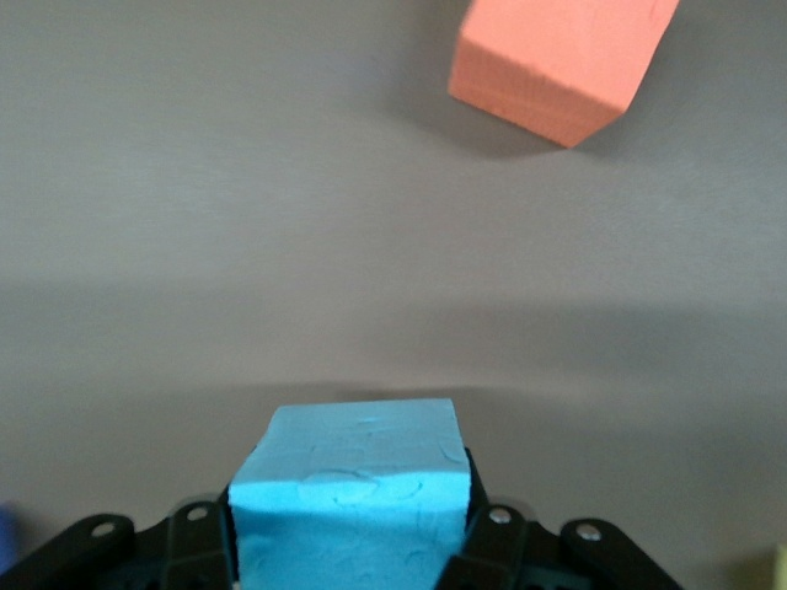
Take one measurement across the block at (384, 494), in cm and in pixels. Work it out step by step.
Actual size ≈ 6.0 cm
Opposite edges: (229, 494), (469, 494)
Size in the image = 469 - 229 = 240 px
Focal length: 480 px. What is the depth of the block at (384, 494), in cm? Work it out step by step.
Distance from the camera = focal length · actual size / size in the image = 480 · 6.0 / 240 = 12.0 cm
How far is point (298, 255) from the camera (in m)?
0.220
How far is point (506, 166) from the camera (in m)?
0.213
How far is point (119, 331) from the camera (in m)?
0.226
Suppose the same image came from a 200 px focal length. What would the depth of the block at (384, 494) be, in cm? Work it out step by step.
Distance from the camera = focal length · actual size / size in the image = 200 · 6.0 / 240 = 5.0 cm
